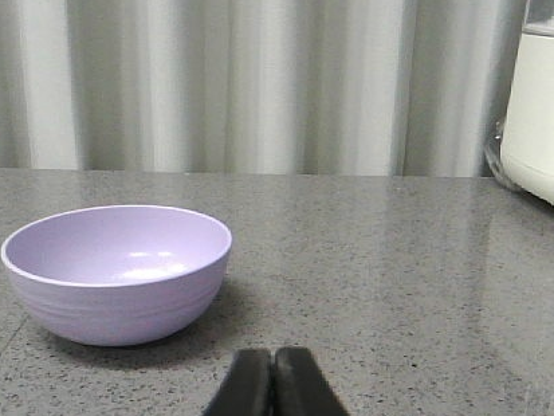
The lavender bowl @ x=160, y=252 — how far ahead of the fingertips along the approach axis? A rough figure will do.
32 cm.
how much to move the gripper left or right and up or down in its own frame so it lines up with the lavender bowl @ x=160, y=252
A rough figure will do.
Left by 8 cm; down by 11 cm.
